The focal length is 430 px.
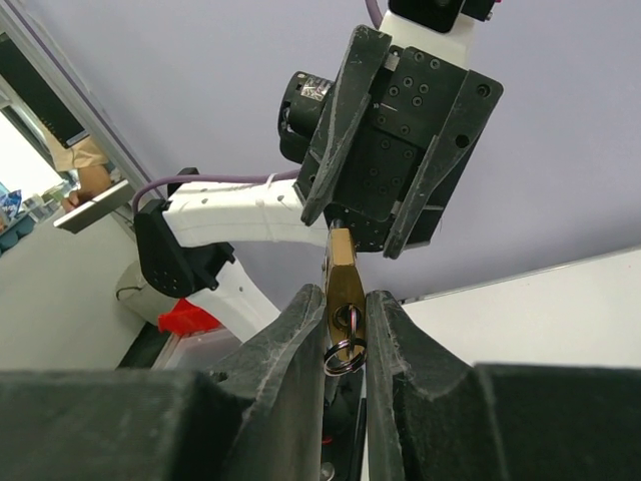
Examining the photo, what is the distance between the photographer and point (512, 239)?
0.752 meters

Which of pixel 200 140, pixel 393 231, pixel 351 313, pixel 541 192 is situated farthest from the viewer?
pixel 200 140

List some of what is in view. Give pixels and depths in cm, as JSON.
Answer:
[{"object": "padlock", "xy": [344, 286], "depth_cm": 13.9}, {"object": "key", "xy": [344, 323], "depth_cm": 14.2}]

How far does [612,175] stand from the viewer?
645 mm

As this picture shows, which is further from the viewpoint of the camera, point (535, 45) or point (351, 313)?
point (535, 45)

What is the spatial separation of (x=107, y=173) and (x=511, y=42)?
4.343ft

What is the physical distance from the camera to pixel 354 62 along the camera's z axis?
235 mm

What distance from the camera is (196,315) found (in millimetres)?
1070

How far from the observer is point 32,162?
282.2cm

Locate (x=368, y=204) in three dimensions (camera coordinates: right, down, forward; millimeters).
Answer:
(30, -22, 265)

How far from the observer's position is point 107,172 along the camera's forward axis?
1.476 metres

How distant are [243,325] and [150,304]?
2.343 meters

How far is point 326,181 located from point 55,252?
8.821 ft

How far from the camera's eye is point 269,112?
0.693 metres

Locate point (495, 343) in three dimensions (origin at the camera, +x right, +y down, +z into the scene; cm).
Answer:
(27.7, 16.2, 66.2)

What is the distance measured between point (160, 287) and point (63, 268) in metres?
2.320

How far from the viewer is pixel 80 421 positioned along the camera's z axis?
3.2 cm

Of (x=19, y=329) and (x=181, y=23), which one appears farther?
(x=19, y=329)
